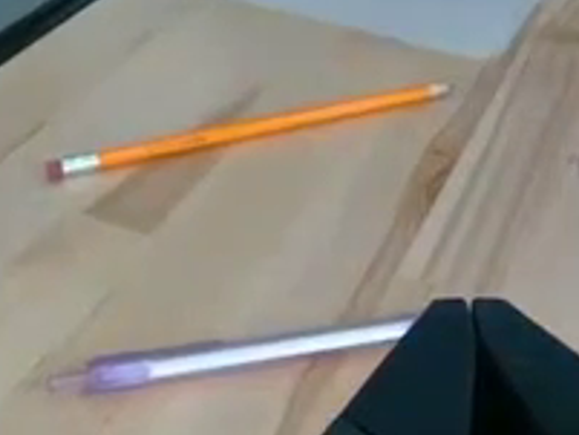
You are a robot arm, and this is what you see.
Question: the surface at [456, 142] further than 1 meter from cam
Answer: No

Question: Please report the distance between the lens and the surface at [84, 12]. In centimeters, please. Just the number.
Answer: 50.7

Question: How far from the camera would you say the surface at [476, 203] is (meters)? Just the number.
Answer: 0.384

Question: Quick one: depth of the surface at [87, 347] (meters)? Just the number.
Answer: 0.324

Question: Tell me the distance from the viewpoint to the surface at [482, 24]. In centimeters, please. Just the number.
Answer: 46.2

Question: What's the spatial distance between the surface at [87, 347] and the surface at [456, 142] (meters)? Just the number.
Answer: 0.187

